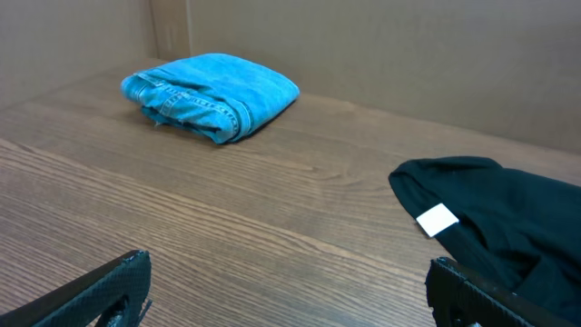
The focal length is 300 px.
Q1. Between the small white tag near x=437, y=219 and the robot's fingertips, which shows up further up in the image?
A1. The small white tag near x=437, y=219

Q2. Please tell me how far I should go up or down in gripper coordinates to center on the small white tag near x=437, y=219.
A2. Down by 132 millimeters

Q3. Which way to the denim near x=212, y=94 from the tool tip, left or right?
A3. left

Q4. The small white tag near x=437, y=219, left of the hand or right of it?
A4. right

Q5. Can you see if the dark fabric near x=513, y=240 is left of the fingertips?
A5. No

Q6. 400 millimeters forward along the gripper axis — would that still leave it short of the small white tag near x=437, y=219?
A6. No

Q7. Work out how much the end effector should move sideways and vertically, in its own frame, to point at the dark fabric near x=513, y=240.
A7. Right by 229 millimeters, down by 131 millimeters

